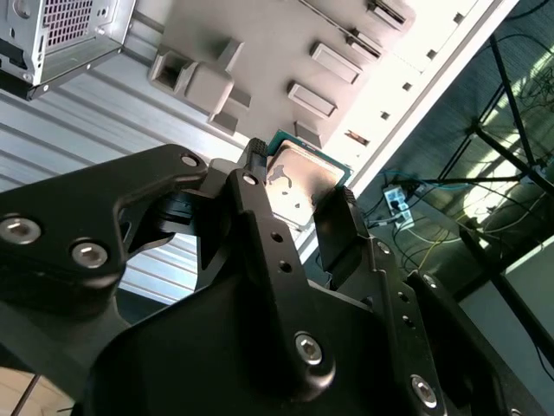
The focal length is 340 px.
sensor-to-cpu seen at 302,176 distance: 14.6 centimetres.
the grey fixture tray seen at 260,52 minus pixel 505,396 depth: 28.4 centimetres.
pixel 544,217 distance to camera: 152.7 centimetres.
pixel 357,212 compared to pixel 510,123, nearer: Pixel 357,212.
straight-line distance the cpu seen at 302,176 to the grey fixture tray seen at 260,52: 26.8 centimetres.
depth to pixel 398,215: 148.0 centimetres.
farther object (pixel 310,34 | pixel 190,224): Pixel 310,34.
true distance pixel 190,224 to pixel 357,212: 6.8 centimetres.
